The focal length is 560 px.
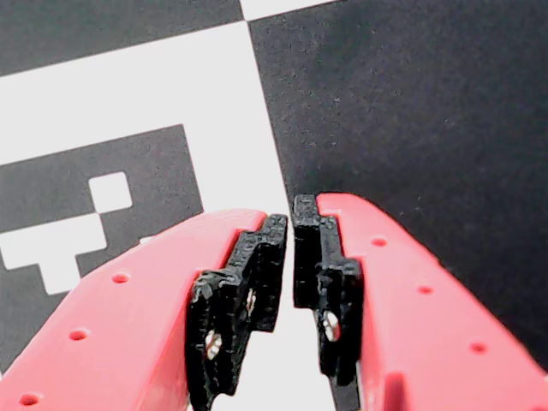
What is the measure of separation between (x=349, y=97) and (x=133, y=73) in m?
0.027

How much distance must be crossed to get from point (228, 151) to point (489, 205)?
0.107ft

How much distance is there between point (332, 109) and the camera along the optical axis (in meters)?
0.068

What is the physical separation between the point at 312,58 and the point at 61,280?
4.3 cm

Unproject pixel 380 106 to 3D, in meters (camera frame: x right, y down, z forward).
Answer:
(0.011, -0.012, 0.068)

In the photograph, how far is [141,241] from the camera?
0.231ft

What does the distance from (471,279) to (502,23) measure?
3.2 cm

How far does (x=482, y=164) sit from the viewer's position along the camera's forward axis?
68mm

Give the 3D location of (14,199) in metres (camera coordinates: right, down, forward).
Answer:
(-0.036, 0.000, 0.070)

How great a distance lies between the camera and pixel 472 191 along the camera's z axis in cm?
6.8

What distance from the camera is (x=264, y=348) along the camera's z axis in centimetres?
7.2

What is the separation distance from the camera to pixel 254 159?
69mm

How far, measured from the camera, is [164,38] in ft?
0.223

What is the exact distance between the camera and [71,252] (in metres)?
0.071

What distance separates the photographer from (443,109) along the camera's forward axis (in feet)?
0.221

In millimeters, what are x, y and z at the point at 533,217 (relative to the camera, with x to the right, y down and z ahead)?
(30, 2, 68)
